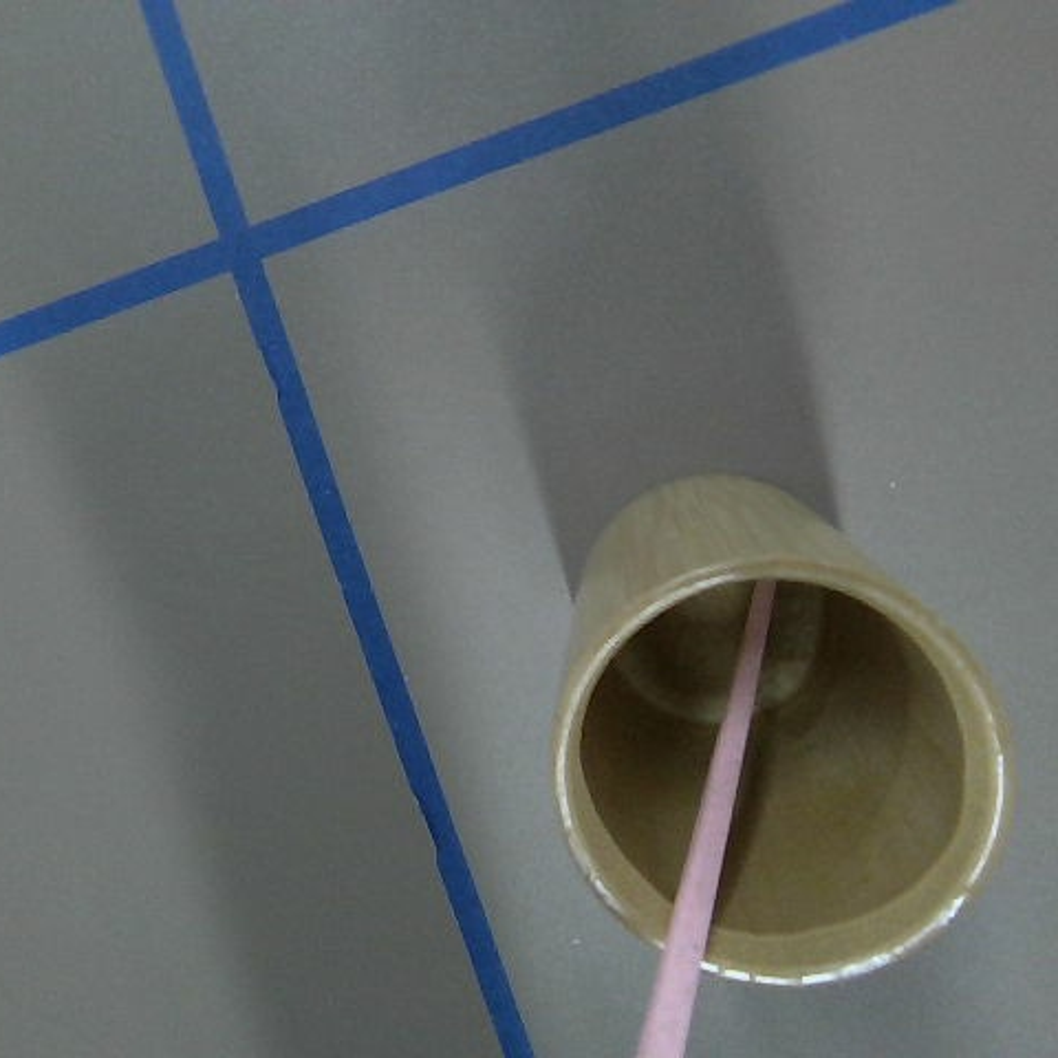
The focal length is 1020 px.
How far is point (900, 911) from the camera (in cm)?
18.7
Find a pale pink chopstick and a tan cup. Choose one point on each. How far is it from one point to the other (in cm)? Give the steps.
Pale pink chopstick: pixel (679, 968), depth ≈ 17.8 cm
Tan cup: pixel (871, 805), depth ≈ 22.0 cm
Gap in the image plane ≈ 5.3 cm
Depth gap = 22.0 - 17.8 = 4.2 cm
Distance = √(gap in the image plane² + depth gap²) = √(5.3² + 4.2²) = 6.8 cm
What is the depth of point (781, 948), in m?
0.192
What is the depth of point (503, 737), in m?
0.322
